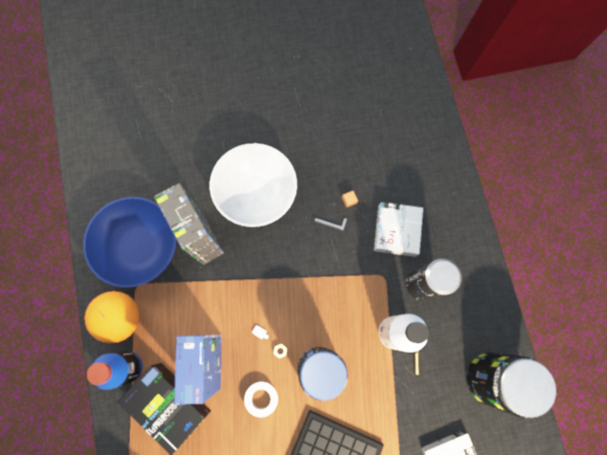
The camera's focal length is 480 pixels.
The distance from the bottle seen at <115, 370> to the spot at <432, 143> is 65.9 centimeters.
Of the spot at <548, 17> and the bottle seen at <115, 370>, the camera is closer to the bottle seen at <115, 370>.
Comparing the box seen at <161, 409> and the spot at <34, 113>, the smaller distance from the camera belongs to the box seen at <161, 409>.
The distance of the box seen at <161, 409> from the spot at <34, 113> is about 122.8 centimeters.
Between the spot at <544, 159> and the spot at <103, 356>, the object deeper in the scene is the spot at <544, 159>.
